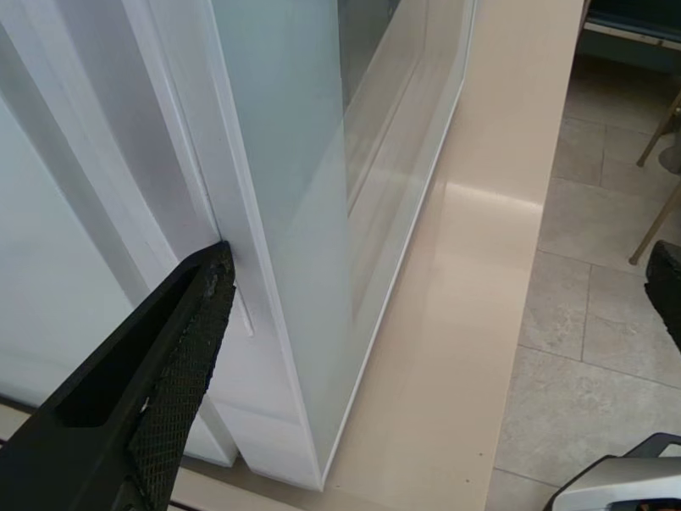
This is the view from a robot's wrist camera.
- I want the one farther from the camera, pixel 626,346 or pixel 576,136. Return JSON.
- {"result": "pixel 576,136"}
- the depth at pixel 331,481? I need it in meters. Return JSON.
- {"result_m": 0.31}
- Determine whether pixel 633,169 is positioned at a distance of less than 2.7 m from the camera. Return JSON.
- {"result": true}
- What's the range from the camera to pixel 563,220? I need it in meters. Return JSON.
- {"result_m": 1.63}
